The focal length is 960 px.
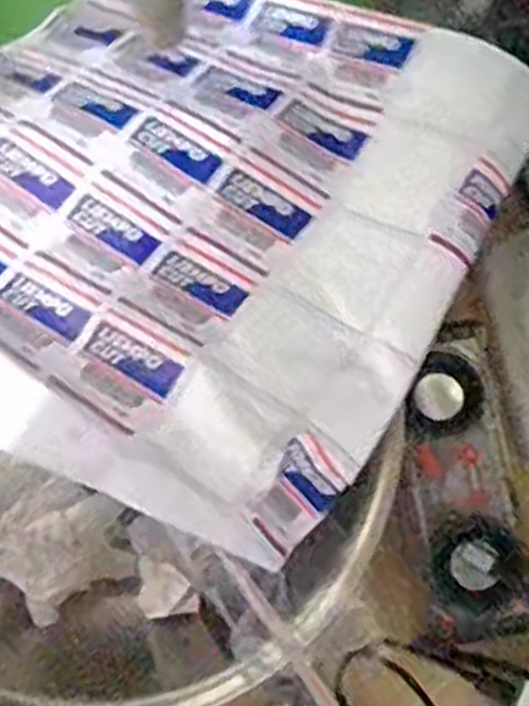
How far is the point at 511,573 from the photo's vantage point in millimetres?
508

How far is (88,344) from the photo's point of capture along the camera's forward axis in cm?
46.6

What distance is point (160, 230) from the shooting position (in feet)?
1.640

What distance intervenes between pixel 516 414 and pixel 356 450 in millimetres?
131

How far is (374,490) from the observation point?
1.576 feet

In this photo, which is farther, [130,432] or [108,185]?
[108,185]

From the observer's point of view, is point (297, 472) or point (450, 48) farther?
point (450, 48)

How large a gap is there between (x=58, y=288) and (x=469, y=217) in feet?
0.679

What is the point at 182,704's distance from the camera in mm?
464

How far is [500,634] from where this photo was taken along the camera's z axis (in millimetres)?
506

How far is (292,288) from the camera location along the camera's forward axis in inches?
18.97

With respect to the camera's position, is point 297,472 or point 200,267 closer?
point 297,472

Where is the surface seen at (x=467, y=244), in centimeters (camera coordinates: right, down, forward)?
(9.9, -5.3, 47.0)

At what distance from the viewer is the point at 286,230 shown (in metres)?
0.496

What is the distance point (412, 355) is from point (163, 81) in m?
0.212

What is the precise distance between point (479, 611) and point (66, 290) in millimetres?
274

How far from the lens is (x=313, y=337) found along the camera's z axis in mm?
467

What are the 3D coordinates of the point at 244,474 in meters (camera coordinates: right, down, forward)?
(-0.009, 0.054, 0.429)

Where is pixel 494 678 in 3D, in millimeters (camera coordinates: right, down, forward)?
(121, 172, 509)

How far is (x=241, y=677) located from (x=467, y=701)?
131mm

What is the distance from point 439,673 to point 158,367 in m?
0.225
